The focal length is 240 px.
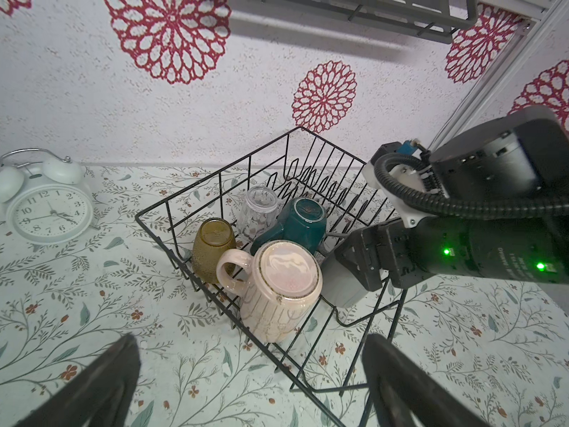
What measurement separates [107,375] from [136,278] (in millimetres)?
341

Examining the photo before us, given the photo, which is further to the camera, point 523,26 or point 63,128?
point 523,26

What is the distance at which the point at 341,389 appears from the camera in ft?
1.010

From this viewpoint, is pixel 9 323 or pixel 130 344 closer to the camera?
pixel 130 344

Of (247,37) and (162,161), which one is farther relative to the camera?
(162,161)

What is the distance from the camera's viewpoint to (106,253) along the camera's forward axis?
1.203 feet

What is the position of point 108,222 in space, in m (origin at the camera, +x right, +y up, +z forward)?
(-0.323, -0.015, 0.403)

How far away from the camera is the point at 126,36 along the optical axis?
367 millimetres

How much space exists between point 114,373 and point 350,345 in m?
0.374

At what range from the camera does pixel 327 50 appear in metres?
0.514

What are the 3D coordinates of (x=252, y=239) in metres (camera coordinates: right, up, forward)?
(-0.061, -0.043, 0.422)

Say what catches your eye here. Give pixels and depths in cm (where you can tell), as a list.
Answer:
- teal mug (302, 221): 34.2 cm
- clear glass (260, 211)
- grey mug (339, 285)
- amber tumbler (211, 247): 31.8 cm
- black wire dish rack (299, 132)
- ribbed pink mug (280, 292): 25.5 cm

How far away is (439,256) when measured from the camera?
9.08 inches

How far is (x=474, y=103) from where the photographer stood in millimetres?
744

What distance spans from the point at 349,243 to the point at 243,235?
0.207 metres

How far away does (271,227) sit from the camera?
401 mm

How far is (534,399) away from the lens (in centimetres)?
41.3

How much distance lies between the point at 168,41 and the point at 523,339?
804 mm
